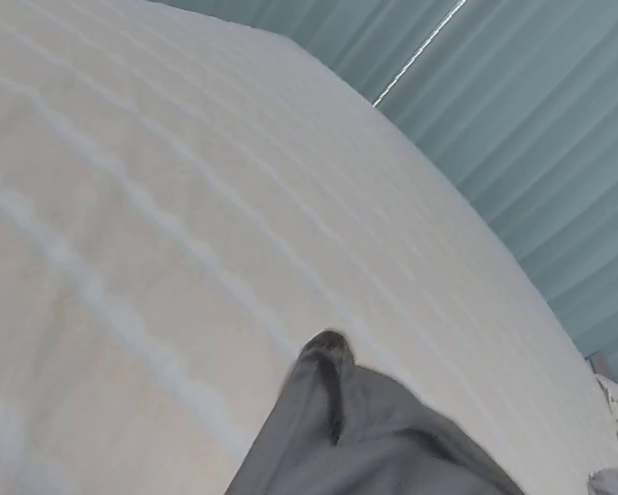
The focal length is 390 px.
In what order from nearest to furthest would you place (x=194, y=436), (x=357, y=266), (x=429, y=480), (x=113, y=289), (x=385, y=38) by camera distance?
1. (x=194, y=436)
2. (x=113, y=289)
3. (x=429, y=480)
4. (x=357, y=266)
5. (x=385, y=38)

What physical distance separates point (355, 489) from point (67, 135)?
0.272 m

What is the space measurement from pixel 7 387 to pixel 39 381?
13 mm

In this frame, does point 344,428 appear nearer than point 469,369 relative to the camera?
Yes

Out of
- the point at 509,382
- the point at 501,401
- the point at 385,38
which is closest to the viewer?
the point at 501,401

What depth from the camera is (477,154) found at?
147.6 centimetres

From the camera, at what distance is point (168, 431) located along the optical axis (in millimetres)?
139

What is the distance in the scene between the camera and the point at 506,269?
969 mm

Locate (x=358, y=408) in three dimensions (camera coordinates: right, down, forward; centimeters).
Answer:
(3.0, 8.4, 20.6)

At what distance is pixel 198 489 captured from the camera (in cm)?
13.0

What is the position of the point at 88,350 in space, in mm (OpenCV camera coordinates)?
(-89, 39, 139)

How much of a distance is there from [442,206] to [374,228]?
449mm

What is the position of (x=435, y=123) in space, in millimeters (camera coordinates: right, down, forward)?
(461, -450, 1486)

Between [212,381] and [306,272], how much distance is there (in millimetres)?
138

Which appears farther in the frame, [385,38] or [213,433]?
[385,38]

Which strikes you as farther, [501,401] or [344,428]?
[501,401]

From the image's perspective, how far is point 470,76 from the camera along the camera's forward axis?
1.396 metres

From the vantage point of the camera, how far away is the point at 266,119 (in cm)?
48.2

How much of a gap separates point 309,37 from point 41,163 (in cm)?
150.3

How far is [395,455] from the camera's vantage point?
0.702 ft

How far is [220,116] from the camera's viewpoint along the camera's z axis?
40.1 cm

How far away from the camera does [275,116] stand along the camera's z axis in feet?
1.688

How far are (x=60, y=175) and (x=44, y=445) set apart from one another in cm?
15.8
